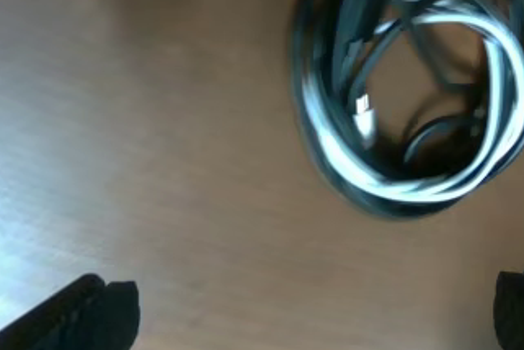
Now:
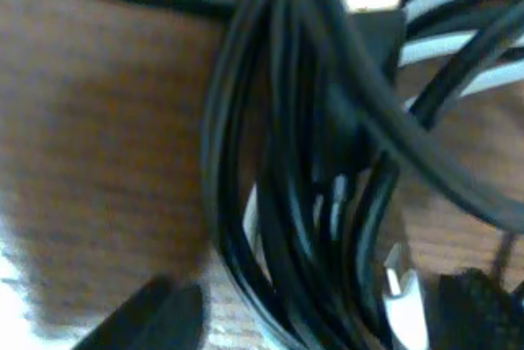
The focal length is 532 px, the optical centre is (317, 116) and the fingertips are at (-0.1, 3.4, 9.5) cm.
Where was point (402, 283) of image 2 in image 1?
[364, 111]
